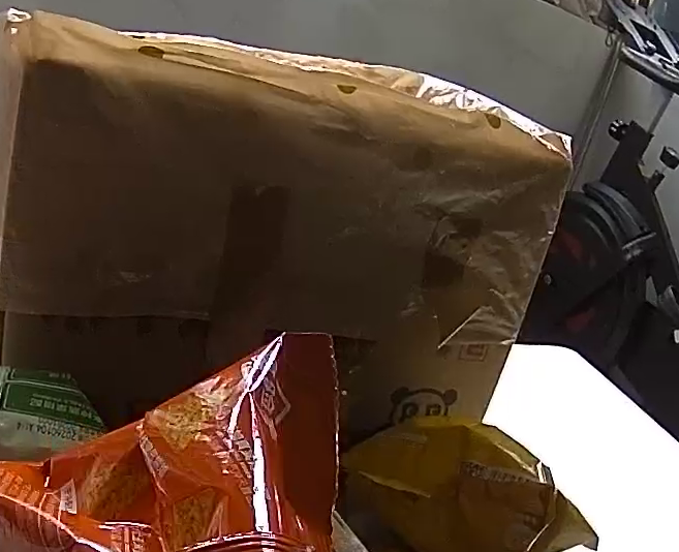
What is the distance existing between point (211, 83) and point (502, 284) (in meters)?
0.202

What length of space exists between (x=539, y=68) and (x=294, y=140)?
1848mm

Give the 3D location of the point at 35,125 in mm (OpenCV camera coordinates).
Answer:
(-122, -66, 301)

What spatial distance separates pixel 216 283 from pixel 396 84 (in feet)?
0.463

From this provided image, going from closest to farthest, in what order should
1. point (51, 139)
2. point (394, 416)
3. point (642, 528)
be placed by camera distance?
point (51, 139) → point (394, 416) → point (642, 528)

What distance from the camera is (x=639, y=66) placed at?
1502 mm

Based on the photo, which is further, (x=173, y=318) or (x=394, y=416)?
(x=394, y=416)

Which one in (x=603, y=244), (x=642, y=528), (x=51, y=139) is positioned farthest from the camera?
(x=603, y=244)

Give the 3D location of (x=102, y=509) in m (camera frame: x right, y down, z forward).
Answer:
(-0.046, 0.046, 0.142)

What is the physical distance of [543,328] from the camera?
1.938 m

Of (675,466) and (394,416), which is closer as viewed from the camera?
(394,416)

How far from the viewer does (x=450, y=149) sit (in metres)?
0.379

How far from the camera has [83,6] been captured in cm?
144.0

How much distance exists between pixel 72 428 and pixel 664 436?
1.904 ft

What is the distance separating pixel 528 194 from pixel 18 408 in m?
0.289

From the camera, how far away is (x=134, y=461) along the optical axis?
0.150 m

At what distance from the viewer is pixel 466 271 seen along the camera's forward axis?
41.8 cm

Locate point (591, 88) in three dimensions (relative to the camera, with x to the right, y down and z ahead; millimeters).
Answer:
(738, -550, 2112)

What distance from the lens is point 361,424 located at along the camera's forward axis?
43.3 cm

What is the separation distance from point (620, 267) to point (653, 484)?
4.019 feet

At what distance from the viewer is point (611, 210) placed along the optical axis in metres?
1.777

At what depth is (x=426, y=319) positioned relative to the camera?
1.372ft

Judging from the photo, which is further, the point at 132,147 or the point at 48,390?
the point at 132,147
